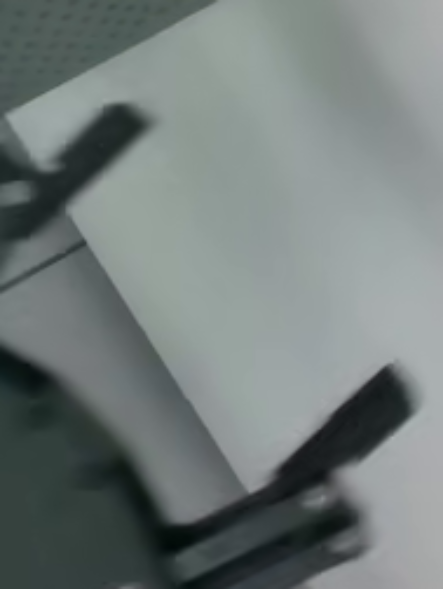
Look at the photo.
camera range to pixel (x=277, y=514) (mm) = 321
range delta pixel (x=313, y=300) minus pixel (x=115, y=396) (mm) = -194
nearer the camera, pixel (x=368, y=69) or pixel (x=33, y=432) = pixel (x=33, y=432)
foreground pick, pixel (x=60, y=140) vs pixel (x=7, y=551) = pixel (x=7, y=551)
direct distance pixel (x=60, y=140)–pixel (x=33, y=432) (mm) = 439
